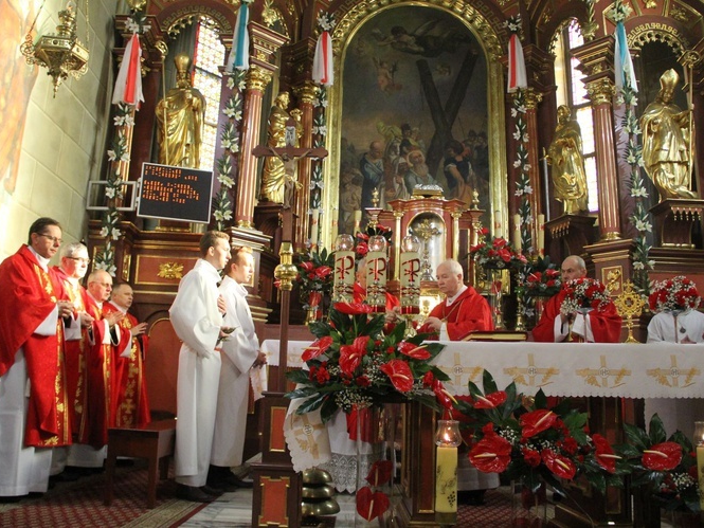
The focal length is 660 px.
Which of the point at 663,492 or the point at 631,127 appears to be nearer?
the point at 663,492

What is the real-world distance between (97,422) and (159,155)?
13.5ft

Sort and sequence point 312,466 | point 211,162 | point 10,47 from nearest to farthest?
point 312,466 → point 10,47 → point 211,162

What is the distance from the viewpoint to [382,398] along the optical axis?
3.35m

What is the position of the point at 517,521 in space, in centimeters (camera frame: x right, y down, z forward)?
(84, 131, 335)

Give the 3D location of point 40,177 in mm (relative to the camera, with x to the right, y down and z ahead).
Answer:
(-3097, -864, 6580)

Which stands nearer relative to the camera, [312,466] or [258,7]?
[312,466]

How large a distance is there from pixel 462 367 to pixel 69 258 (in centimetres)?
367

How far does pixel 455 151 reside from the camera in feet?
33.3

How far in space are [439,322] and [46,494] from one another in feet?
10.1

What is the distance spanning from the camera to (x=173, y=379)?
7.39m

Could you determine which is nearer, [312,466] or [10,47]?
[312,466]

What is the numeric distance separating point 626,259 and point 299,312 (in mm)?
4194

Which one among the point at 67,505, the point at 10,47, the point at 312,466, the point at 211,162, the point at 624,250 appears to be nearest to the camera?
the point at 312,466

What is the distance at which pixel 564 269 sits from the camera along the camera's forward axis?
5.32m

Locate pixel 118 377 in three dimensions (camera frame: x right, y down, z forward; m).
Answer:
(-2.07, 1.00, 5.86)

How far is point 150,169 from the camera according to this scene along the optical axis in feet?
25.4

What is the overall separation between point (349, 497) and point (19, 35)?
16.1 feet

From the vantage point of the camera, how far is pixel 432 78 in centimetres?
1061

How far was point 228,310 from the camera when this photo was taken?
519 centimetres

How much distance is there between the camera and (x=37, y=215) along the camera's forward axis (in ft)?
21.3

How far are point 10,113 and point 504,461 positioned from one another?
5.13 meters

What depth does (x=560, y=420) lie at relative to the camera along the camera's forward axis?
11.2 ft
